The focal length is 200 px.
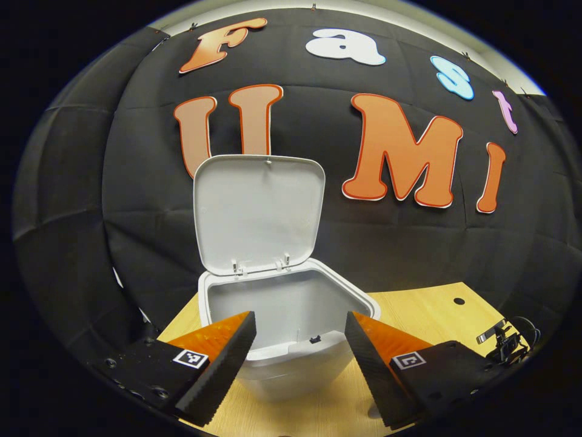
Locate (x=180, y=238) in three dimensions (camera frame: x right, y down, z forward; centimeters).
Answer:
(-36.9, 7.3, 57.0)

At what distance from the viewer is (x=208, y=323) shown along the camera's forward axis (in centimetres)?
18.2

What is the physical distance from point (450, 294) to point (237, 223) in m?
0.885

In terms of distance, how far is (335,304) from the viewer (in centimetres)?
33.0

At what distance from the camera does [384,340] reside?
8.3cm

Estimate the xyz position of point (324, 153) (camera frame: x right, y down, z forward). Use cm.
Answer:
(8.1, -18.3, 44.9)

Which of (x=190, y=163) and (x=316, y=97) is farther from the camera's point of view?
(x=190, y=163)

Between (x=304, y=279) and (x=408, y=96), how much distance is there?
624 mm

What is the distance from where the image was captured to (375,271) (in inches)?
23.35

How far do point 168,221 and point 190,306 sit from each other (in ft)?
1.149

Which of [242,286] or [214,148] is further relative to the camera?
[214,148]

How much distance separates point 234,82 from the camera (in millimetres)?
393

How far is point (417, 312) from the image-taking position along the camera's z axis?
508 millimetres

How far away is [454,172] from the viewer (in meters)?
0.429

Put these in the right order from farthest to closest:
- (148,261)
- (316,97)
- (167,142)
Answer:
(148,261)
(167,142)
(316,97)

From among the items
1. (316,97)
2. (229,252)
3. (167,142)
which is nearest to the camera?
(229,252)

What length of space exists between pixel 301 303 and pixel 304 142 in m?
0.444

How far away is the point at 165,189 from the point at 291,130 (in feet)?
1.378

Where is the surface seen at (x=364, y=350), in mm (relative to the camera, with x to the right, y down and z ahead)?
(42, 89, 84)

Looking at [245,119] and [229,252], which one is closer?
[229,252]

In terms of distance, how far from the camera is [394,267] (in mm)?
586

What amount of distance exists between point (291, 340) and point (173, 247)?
0.515 meters

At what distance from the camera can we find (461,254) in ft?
1.796
